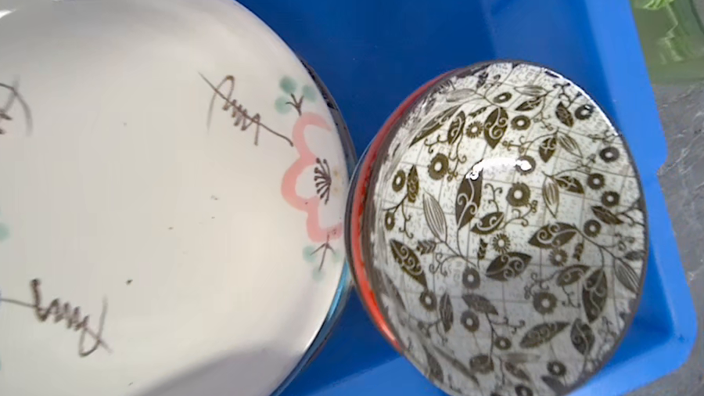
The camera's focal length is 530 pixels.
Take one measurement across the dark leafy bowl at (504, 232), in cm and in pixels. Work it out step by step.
True size: about 11.9 cm
Edge pixels: (393, 115), (614, 352)
Size in the image = sqrt((614 - 393)^2 + (352 - 115)^2) = 324 px
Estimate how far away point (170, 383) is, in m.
0.236
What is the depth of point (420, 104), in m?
0.188
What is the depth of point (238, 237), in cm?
24.7
